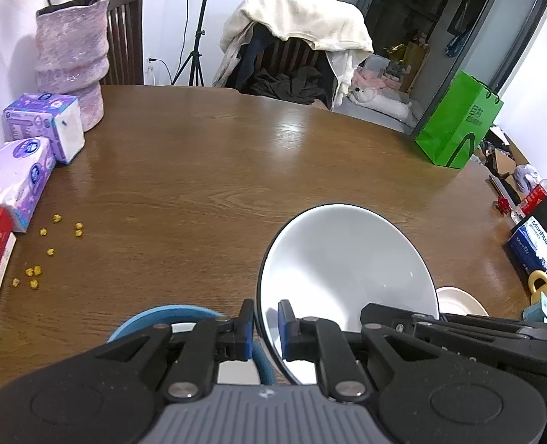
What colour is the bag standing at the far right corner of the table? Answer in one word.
Green
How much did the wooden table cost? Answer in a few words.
Can't tell from the photo.
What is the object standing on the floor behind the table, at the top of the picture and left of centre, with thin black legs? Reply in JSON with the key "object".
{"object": "tripod"}
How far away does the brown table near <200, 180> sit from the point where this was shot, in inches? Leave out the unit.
16.5
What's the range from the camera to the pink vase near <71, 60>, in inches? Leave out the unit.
11.8
